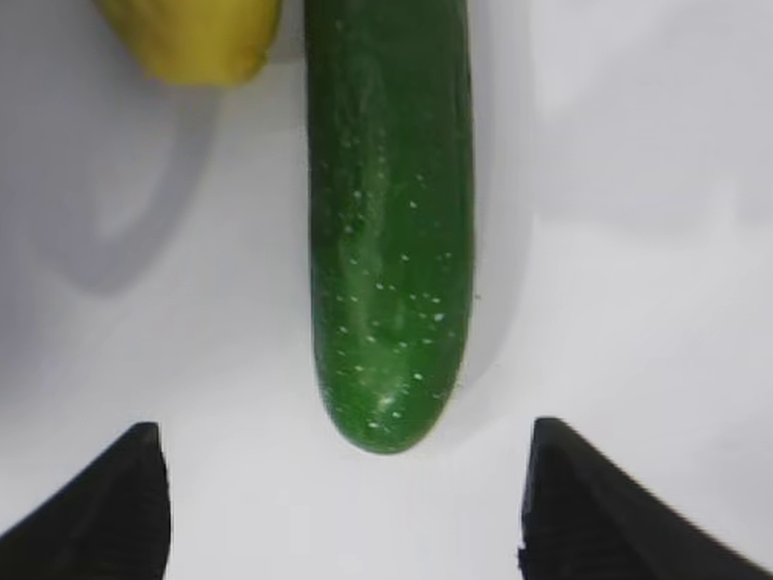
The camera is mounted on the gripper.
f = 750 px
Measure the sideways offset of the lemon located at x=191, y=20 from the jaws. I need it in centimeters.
3.5 centimetres to the left.
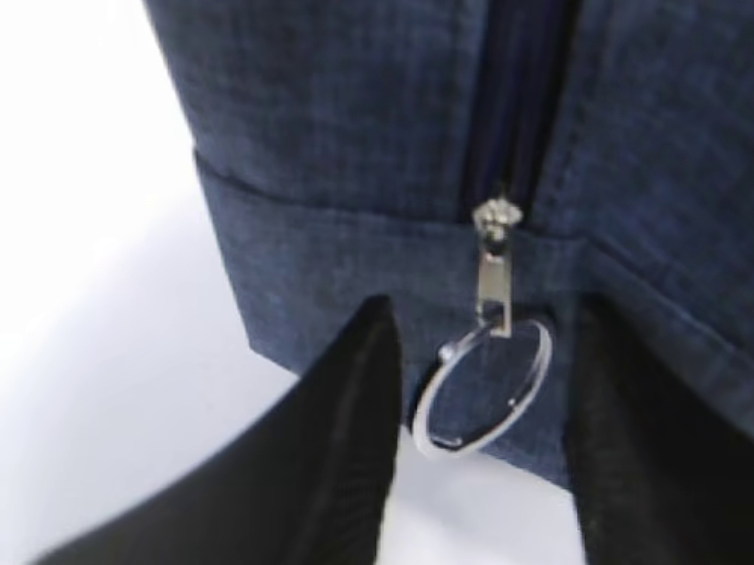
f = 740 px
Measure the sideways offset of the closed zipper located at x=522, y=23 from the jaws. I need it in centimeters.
0.5 centimetres to the right.
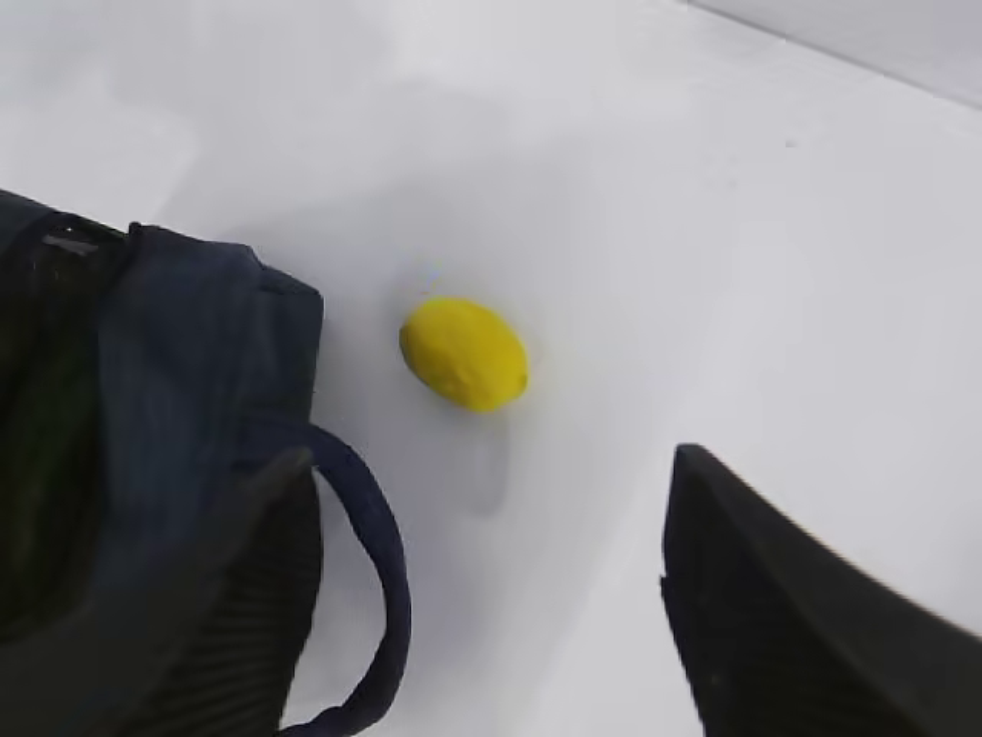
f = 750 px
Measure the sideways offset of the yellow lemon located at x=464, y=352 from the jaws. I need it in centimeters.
0.8 centimetres to the left.
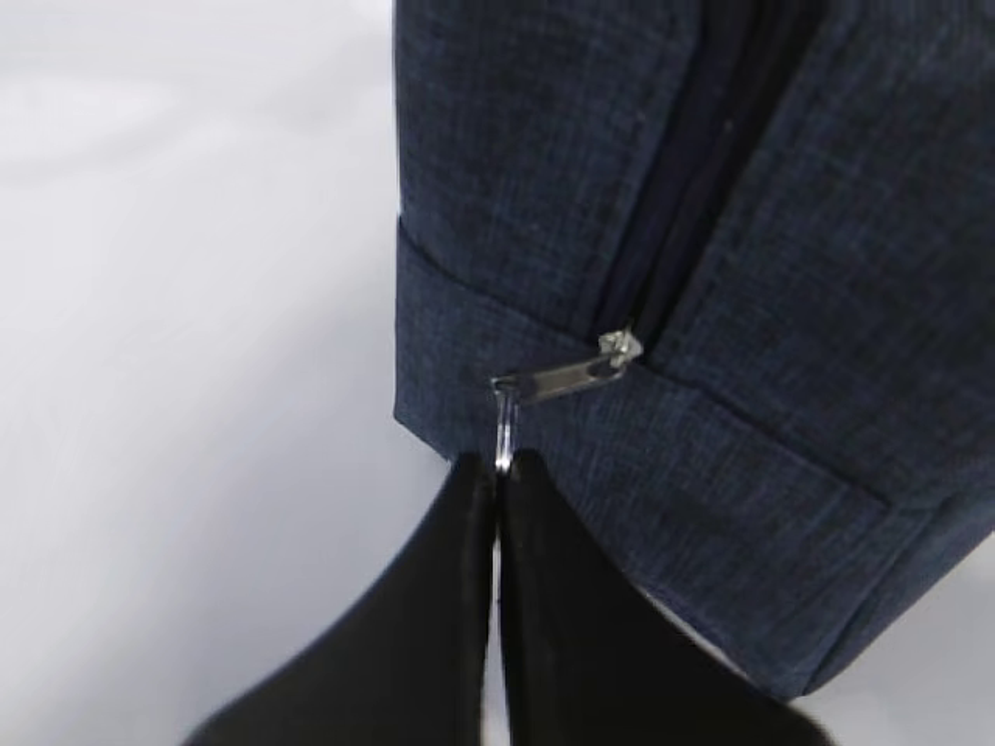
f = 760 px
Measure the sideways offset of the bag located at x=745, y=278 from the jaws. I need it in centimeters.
3.3 centimetres to the right.
